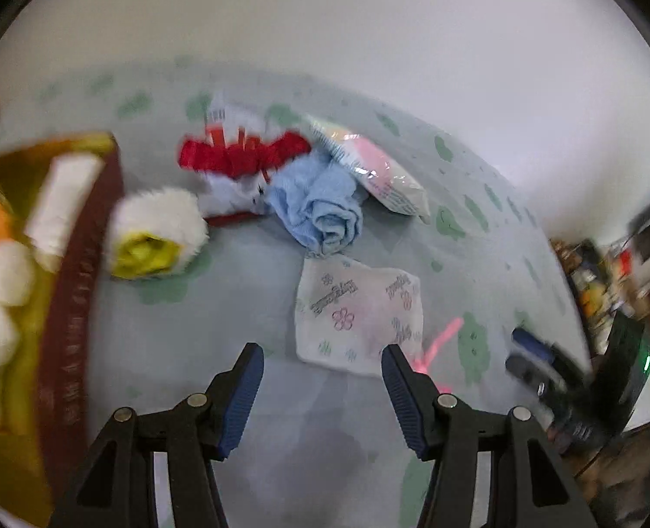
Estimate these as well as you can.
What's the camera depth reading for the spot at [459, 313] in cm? Approx. 21.9cm
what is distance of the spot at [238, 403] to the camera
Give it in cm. Approx. 7.6cm
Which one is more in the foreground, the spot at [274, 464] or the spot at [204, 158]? The spot at [274, 464]
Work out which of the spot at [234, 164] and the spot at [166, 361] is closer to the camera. The spot at [166, 361]
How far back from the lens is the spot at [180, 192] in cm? Approx. 12.9cm
